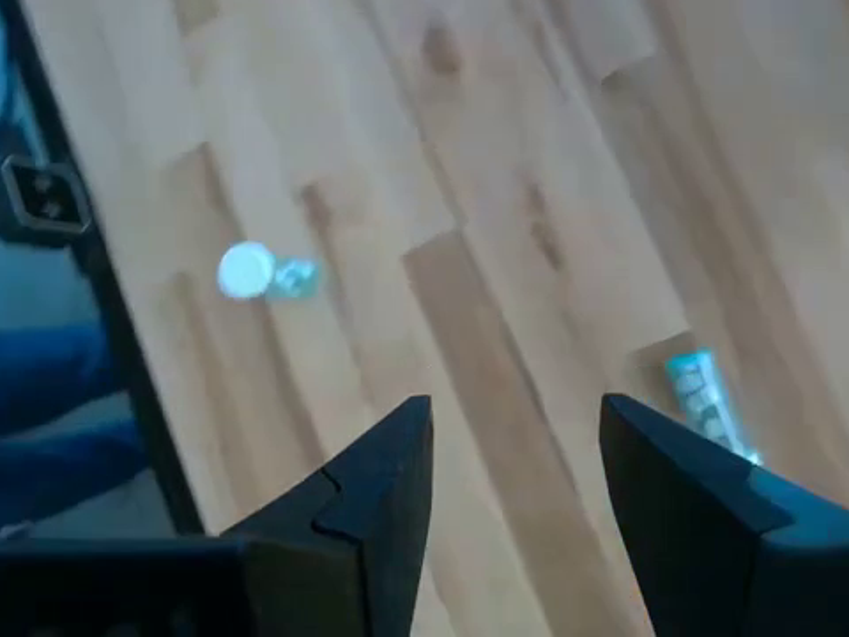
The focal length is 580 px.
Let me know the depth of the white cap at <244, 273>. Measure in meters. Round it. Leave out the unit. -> 0.29
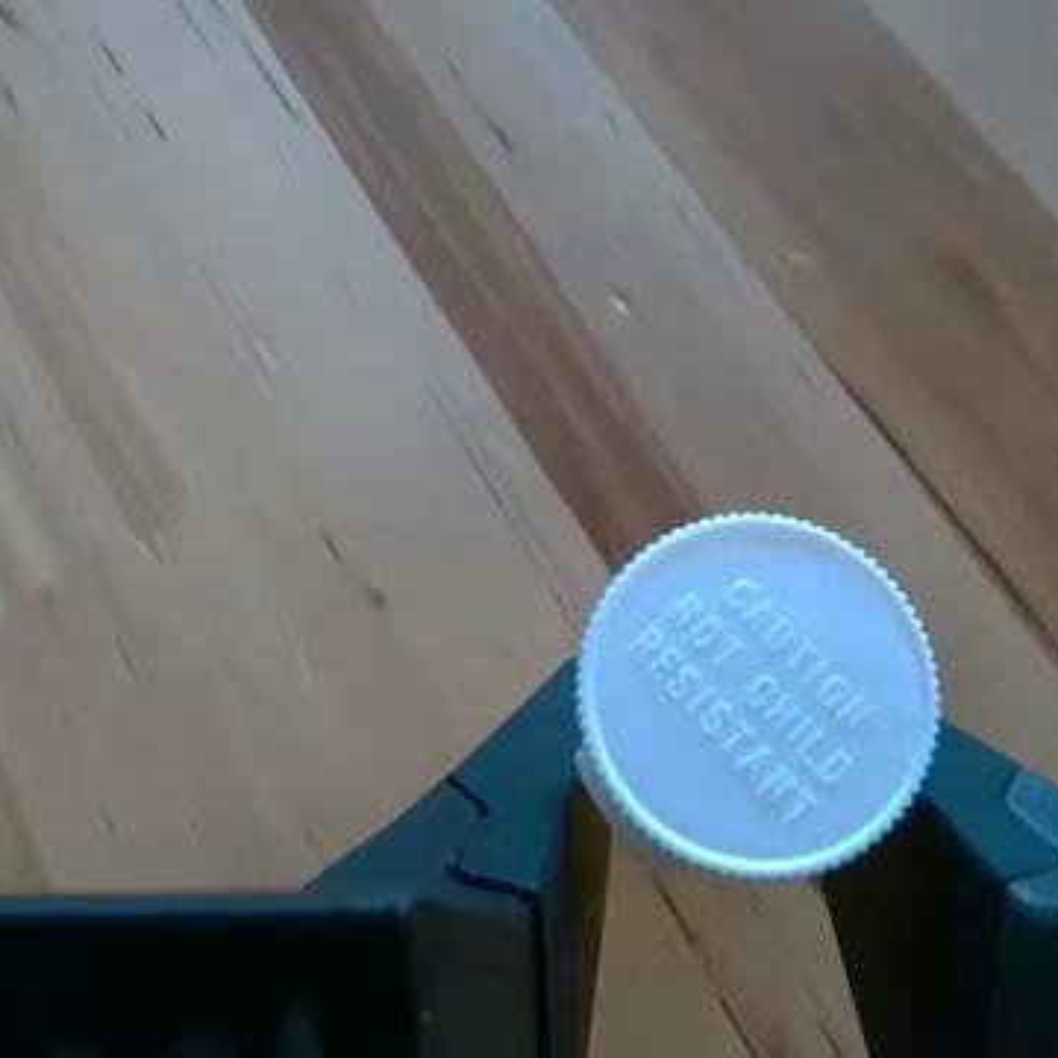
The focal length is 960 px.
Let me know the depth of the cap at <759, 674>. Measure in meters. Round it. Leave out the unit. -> 0.07
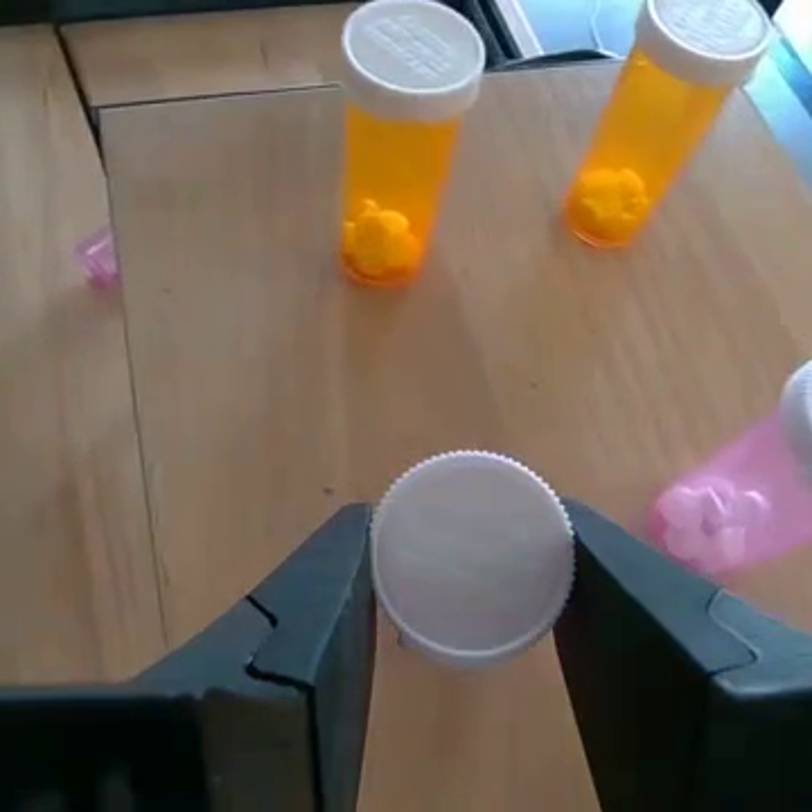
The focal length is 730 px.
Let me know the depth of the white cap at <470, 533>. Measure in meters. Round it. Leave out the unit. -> 0.09
